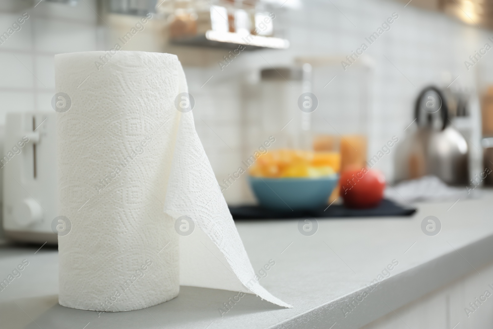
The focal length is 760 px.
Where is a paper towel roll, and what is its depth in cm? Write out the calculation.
Location: (138, 189)
Edges: (100, 52), (167, 299)
Size in pixels = √((167 − 100)² + (299 − 52)²) = 256 px
Physical size ≈ 27.5 cm
Distance from the camera = focal length × physical size ÷ size in pixels = 760 × 27.5 ÷ 256 = 81.6 cm
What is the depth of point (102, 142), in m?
0.815
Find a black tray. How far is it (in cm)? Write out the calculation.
Location: (322, 212)
Edges: (230, 212), (415, 210)
Size in pixels = √((415 − 230)² + (212 − 210)²) = 185 px
Physical size ≈ 32.2 cm
Distance from the camera = focal length × physical size ÷ size in pixels = 760 × 32.2 ÷ 185 = 132.3 cm
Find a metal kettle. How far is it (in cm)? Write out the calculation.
Location: (433, 144)
Edges: (428, 87), (438, 177)
Size in pixels = √((438 − 428)² + (177 − 87)²) = 91 px
Physical size ≈ 19.8 cm
Distance from the camera = focal length × physical size ÷ size in pixels = 760 × 19.8 ÷ 91 = 165.4 cm
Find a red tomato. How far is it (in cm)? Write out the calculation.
Location: (362, 188)
Edges: (340, 190), (384, 186)
Size in pixels = √((384 − 340)² + (190 − 186)²) = 44 px
Physical size ≈ 8.1 cm
Distance from the camera = focal length × physical size ÷ size in pixels = 760 × 8.1 ÷ 44 = 139.9 cm
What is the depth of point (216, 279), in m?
0.864
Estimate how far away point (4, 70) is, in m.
1.129
